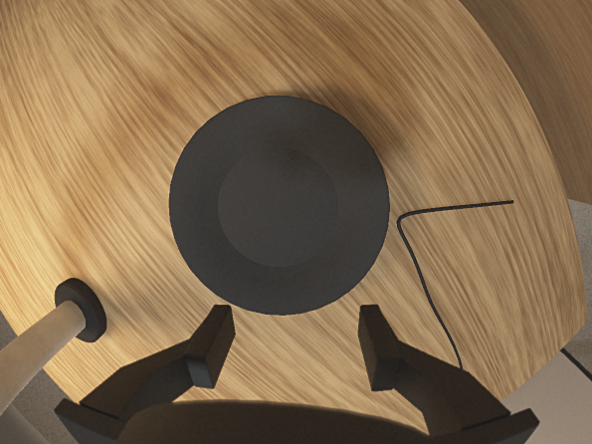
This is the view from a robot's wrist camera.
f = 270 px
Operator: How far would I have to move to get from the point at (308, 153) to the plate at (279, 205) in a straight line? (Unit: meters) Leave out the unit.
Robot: 0.051
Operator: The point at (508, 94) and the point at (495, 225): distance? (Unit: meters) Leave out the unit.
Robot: 0.140
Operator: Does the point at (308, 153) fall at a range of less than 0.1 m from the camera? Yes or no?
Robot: No.
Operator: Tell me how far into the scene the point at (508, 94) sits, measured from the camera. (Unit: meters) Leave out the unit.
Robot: 0.199
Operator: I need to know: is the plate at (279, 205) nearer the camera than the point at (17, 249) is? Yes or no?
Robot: Yes.
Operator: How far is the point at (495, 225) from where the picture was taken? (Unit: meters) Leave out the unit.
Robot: 0.229
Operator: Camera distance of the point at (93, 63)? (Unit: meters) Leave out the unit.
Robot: 0.214
